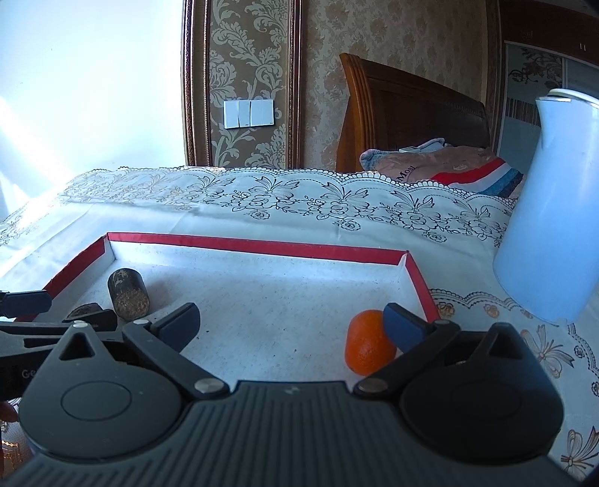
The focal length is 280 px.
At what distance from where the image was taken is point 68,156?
2.061 feet

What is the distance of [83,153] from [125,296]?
0.749 metres

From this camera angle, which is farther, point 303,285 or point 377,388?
point 303,285

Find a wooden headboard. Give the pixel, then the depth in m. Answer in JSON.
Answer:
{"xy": [412, 124], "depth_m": 1.200}

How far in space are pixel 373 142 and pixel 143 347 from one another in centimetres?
113.9

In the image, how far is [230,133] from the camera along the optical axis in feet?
2.726

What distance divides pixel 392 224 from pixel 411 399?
33.7 cm

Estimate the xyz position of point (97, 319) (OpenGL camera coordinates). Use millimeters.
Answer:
(-138, -59, -159)

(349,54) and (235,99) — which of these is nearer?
(235,99)

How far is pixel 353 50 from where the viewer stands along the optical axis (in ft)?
3.243

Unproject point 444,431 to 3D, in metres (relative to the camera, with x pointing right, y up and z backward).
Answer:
(0.029, -0.037, -0.037)

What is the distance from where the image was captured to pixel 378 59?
3.548ft

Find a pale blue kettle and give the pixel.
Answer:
[550, 240]

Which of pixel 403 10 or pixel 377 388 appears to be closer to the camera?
pixel 377 388

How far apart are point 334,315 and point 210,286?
0.113 m

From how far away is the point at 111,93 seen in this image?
2.017ft

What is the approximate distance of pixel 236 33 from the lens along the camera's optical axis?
0.683 meters

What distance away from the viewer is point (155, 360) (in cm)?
6.2

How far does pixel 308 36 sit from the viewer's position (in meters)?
0.857

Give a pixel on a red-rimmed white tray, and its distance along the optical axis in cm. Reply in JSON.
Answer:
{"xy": [258, 245], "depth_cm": 25.5}
